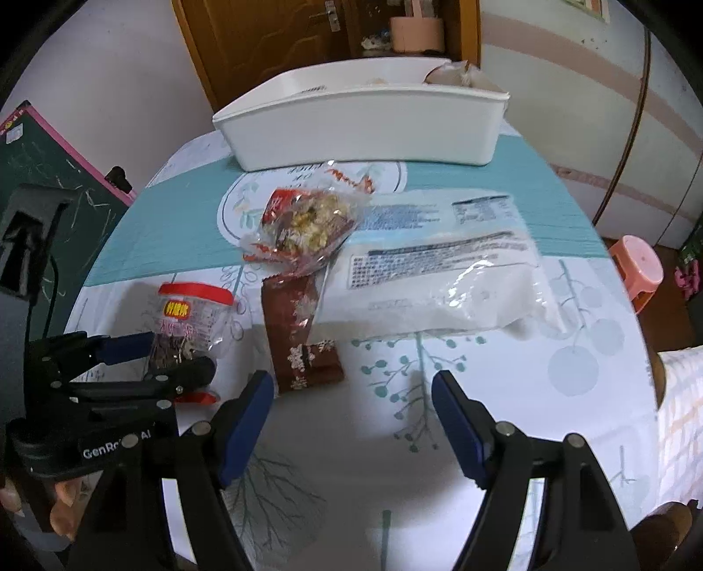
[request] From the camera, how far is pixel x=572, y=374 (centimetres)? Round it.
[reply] 12
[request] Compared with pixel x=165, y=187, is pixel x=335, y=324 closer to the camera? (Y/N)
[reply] Y
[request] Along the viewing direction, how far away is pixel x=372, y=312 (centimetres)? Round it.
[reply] 14
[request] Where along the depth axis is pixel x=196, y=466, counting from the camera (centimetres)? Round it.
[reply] 5
